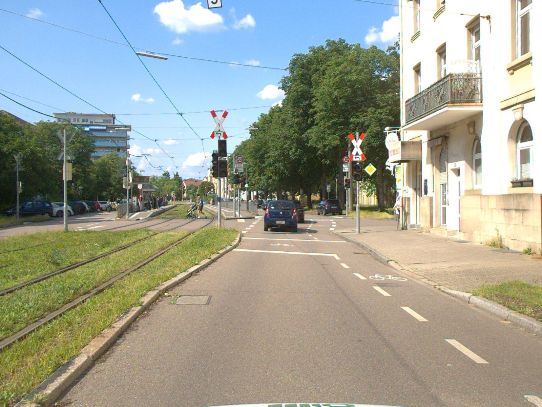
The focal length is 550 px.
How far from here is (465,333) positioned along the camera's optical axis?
6328mm

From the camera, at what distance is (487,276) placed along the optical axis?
10.9m

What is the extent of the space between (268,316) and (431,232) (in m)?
16.2

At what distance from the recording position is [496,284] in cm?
930

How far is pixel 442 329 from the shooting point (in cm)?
672

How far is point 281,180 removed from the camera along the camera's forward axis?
73.4 metres

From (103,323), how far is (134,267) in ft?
20.6

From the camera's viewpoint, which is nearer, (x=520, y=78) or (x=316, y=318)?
(x=316, y=318)

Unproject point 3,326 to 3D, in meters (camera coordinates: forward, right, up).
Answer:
(6.46, -3.12, -1.36)

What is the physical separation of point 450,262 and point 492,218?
4423mm

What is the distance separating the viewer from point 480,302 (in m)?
8.56

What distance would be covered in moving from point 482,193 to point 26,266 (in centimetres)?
1372

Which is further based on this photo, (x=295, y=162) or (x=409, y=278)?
(x=295, y=162)

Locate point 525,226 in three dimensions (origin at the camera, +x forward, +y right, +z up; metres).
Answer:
(14.95, 7.02, -0.60)

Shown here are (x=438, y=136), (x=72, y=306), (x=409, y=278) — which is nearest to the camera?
(x=72, y=306)

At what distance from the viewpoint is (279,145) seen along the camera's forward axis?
58158mm

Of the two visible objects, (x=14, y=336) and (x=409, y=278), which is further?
(x=409, y=278)

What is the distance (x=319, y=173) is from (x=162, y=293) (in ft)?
190

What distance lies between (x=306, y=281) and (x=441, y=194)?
45.9ft

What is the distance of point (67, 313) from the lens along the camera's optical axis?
682 cm

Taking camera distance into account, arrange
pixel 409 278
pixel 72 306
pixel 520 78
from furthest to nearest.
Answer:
pixel 520 78 > pixel 409 278 > pixel 72 306

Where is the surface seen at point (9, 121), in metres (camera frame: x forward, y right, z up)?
(53.78, -25.46, 7.56)

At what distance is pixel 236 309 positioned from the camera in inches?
300
